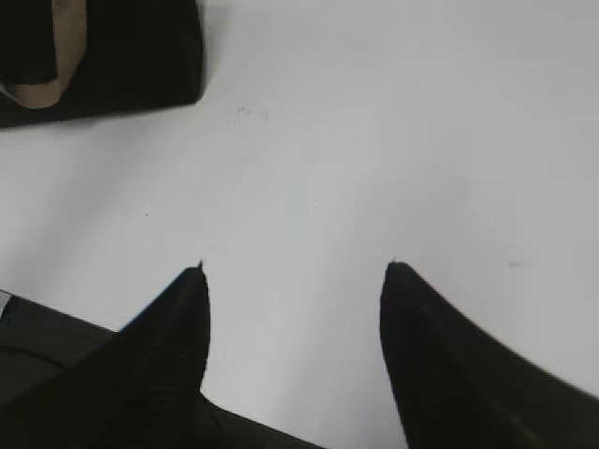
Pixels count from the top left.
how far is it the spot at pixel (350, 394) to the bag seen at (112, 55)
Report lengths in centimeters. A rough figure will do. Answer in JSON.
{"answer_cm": 36}
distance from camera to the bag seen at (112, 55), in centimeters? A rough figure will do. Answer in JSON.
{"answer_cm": 42}
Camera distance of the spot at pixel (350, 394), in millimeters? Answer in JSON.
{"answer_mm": 360}
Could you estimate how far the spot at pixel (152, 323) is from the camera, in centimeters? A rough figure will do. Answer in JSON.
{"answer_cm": 9}
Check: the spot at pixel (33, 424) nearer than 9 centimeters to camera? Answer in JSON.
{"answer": true}
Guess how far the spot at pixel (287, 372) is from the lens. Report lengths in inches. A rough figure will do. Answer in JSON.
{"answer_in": 14}
